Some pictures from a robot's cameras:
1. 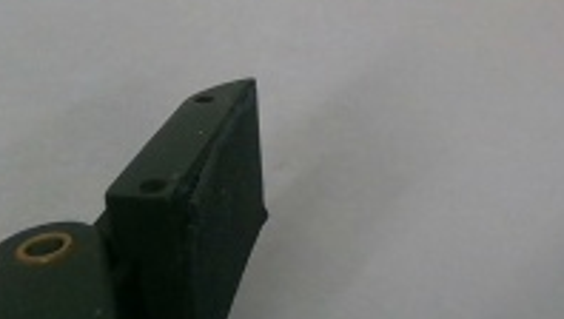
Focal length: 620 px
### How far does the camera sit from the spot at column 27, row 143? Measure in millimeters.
138 millimetres

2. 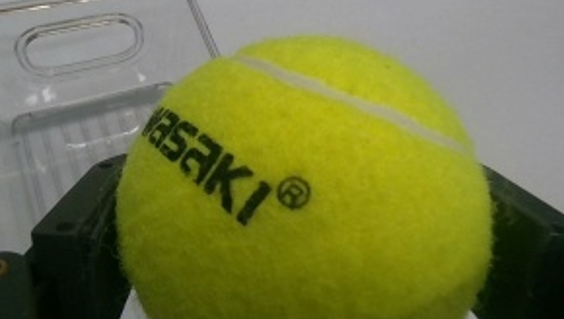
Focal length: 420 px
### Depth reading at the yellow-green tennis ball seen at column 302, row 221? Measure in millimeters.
44 millimetres

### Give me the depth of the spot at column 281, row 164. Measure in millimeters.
45 millimetres

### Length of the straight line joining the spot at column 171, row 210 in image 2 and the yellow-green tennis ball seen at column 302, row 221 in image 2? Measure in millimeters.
15 millimetres

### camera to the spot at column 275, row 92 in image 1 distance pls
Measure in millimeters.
153 millimetres

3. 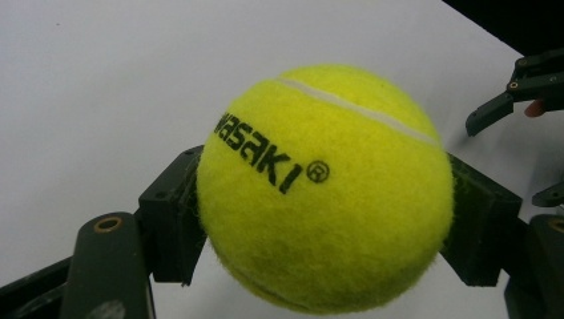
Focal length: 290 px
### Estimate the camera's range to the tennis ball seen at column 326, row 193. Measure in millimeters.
43 millimetres

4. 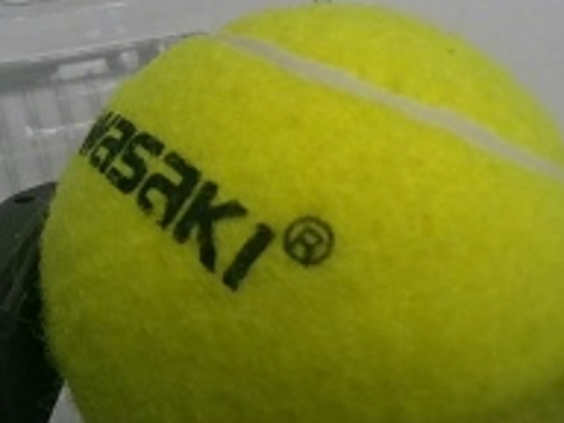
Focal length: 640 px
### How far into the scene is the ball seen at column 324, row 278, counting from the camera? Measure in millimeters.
44 millimetres

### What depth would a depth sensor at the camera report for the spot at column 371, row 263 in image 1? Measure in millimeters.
143 millimetres

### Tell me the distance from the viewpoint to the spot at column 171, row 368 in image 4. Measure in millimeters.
46 millimetres

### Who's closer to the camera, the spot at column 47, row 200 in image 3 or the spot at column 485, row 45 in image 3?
The spot at column 47, row 200 in image 3

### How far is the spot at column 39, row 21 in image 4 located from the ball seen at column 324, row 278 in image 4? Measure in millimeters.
205 millimetres

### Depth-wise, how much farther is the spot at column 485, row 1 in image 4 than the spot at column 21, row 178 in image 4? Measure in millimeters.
66 millimetres

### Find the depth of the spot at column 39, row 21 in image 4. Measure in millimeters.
215 millimetres

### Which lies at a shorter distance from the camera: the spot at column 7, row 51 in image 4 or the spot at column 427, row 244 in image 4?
The spot at column 427, row 244 in image 4

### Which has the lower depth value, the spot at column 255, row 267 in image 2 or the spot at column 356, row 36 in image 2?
The spot at column 255, row 267 in image 2

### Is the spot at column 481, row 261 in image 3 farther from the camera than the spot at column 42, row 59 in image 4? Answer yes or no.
No

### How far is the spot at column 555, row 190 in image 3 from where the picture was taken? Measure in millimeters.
192 millimetres

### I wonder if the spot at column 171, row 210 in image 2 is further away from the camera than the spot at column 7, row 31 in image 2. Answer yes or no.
No

